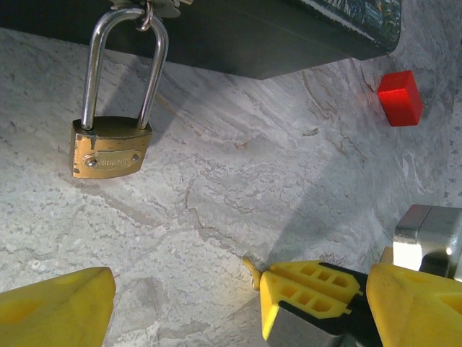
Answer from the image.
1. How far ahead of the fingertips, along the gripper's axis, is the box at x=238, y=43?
Approximately 2.7 inches.
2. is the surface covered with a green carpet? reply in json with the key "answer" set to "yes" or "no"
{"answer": "no"}
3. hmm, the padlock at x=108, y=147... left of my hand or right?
Left!
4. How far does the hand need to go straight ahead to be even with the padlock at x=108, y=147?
About 1.4 inches along the axis.
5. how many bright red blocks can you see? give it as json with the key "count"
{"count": 1}
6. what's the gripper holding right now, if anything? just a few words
nothing, it's open
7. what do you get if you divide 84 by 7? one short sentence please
84 divided by 7 is 12.
